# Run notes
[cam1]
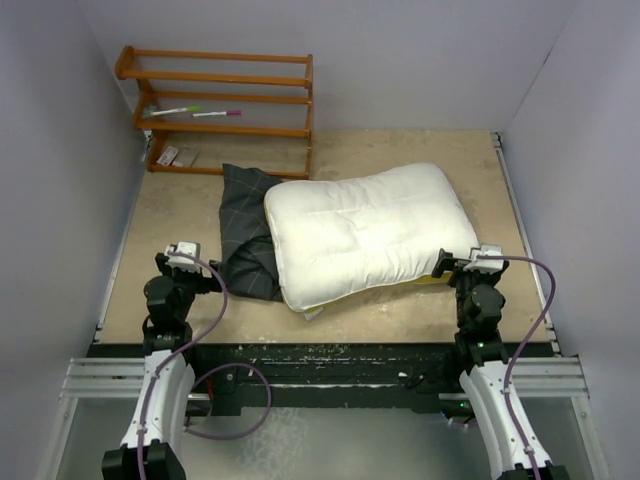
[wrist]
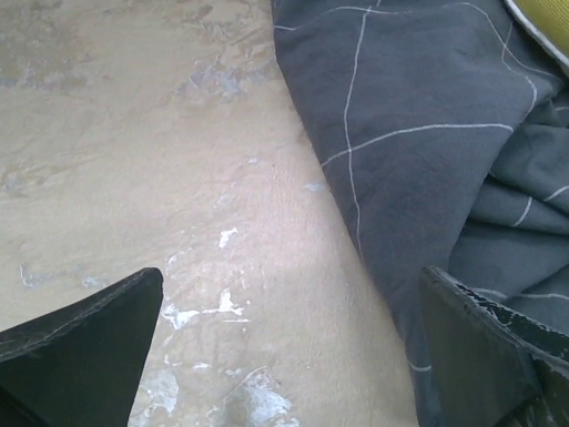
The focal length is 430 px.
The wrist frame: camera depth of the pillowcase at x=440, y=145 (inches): 6.7
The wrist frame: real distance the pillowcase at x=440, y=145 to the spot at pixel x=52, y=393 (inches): 5.9
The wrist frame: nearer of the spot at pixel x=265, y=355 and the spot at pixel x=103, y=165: spot at pixel x=265, y=355
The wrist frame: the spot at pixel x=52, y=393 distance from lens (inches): 3.5
